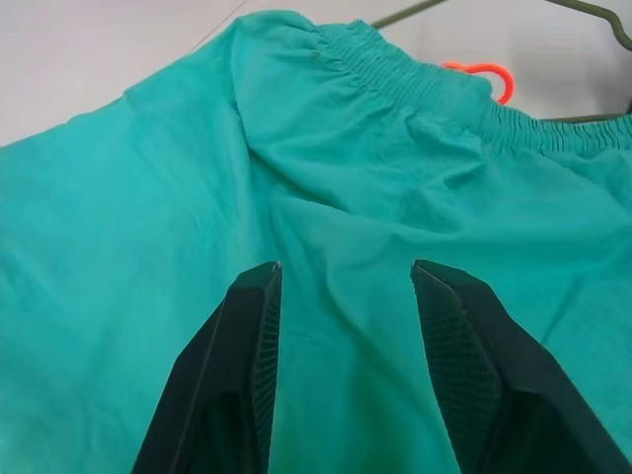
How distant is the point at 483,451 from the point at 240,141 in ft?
0.573

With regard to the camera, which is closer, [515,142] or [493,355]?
[493,355]

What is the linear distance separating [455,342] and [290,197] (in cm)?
12.2

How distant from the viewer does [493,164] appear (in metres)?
0.185

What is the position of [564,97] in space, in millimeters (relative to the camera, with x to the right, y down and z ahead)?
(169, -97, 262)

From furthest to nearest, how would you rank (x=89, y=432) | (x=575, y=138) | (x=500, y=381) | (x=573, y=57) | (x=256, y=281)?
(x=573, y=57) → (x=575, y=138) → (x=89, y=432) → (x=256, y=281) → (x=500, y=381)

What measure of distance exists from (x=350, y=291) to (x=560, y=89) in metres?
0.232

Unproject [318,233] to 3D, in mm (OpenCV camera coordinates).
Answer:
(1, -2, 169)

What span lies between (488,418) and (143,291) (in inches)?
5.85

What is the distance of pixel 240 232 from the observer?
0.588 ft

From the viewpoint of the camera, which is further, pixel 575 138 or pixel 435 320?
pixel 575 138

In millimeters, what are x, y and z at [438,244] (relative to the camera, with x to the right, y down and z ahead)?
(52, 2, 165)

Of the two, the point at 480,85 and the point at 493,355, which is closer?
the point at 493,355

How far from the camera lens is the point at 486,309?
72 millimetres

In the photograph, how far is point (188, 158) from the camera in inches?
7.95

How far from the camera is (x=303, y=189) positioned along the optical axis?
0.616ft

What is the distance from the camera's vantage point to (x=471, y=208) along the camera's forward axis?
0.176 meters

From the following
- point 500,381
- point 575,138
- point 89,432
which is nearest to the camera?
point 500,381

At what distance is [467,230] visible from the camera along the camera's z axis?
6.55 inches

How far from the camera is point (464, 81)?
20.0 centimetres

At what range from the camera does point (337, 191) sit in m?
0.184

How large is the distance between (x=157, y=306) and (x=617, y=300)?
0.187 meters

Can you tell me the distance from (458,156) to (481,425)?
14.7cm
